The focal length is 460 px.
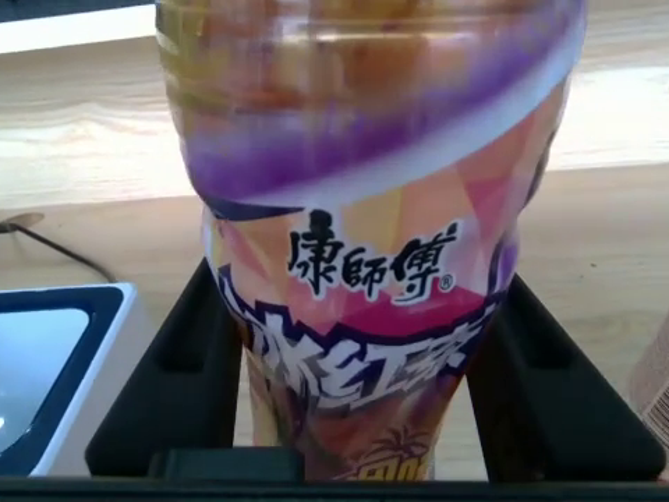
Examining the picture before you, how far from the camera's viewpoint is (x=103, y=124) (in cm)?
44.8

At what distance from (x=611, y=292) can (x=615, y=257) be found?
0.04m

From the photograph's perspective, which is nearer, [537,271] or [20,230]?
[537,271]

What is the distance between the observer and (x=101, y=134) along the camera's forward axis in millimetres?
453

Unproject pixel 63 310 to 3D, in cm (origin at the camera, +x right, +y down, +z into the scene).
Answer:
(-11.2, 2.4, 18.2)

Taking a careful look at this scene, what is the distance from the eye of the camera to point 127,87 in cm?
42.7

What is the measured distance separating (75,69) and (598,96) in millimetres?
476

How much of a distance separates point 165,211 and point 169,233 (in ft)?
0.18

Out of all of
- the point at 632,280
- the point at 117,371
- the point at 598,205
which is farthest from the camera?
the point at 598,205

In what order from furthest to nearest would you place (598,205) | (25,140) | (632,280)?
(25,140)
(598,205)
(632,280)

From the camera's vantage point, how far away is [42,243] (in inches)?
16.22

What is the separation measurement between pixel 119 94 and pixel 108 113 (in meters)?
0.03

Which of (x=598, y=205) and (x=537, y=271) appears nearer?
(x=537, y=271)

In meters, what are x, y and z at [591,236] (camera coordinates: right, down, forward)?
(0.186, -0.011, 0.337)

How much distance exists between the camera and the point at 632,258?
311mm

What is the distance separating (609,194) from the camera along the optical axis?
0.39m

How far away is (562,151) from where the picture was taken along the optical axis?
425 millimetres

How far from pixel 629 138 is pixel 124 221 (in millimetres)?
479

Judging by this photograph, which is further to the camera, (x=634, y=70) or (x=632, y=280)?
(x=634, y=70)

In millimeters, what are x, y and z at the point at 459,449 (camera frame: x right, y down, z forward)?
(54, 86, 199)

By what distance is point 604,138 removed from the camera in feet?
1.37

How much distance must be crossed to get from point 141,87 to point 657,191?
1.529ft

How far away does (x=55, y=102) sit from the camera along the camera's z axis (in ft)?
1.43
